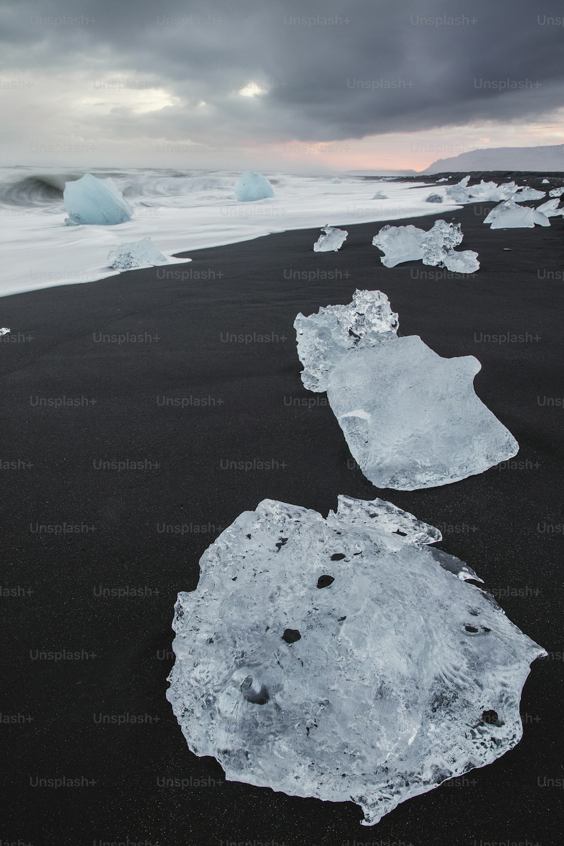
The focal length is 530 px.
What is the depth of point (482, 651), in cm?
99.6
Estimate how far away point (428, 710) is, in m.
0.926
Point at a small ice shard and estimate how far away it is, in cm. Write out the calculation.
Position in the image: (346, 658)
Endpoints: (177, 617), (518, 699)
Size in pixels = sqrt((518 - 177)^2 + (699 - 617)^2) = 351 px
True size: about 65.0 cm
Distance from the camera = focal length * true size / size in pixels = 530 * 65.0 / 351 = 98.1 cm
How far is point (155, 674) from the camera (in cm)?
106.6
